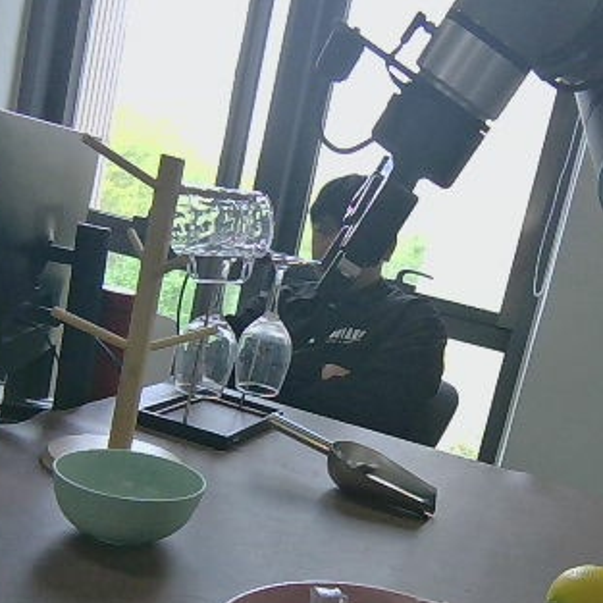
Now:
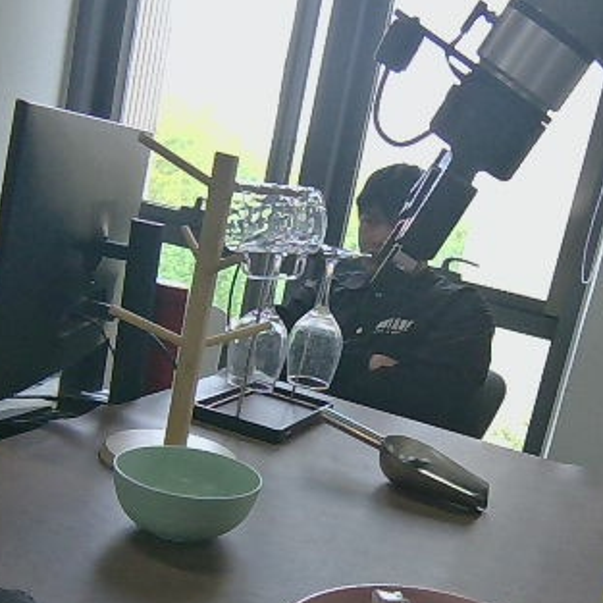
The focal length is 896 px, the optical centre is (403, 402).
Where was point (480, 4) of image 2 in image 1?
[419, 16]
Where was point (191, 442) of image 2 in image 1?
[136, 446]
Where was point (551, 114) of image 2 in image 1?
[490, 123]
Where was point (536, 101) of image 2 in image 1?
[474, 110]
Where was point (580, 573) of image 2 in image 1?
[525, 576]
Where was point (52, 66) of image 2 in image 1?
[3, 70]
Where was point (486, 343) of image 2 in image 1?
[438, 354]
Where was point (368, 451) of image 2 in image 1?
[317, 457]
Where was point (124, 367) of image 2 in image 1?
[69, 374]
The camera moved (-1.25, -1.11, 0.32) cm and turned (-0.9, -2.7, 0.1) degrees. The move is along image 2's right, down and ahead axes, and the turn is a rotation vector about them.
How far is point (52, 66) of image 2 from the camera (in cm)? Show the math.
Same point in image 1: (3, 70)
Lens distortion: small
Without the rotation = (3, 70) rotated by (0.9, 2.7, -0.1) degrees = (50, 61)
Shift in y = 61 - 66 = -5 px, too small to triangulate
Estimated depth ~ 285.2 cm
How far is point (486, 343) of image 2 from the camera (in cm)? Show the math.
Same point in image 1: (438, 354)
Lens distortion: small
Without the rotation = (438, 354) rotated by (0.9, 2.7, -0.1) degrees = (480, 340)
Shift in x = 480 - 486 = -6 px, too small to triangulate
Estimated depth ~ 202.7 cm
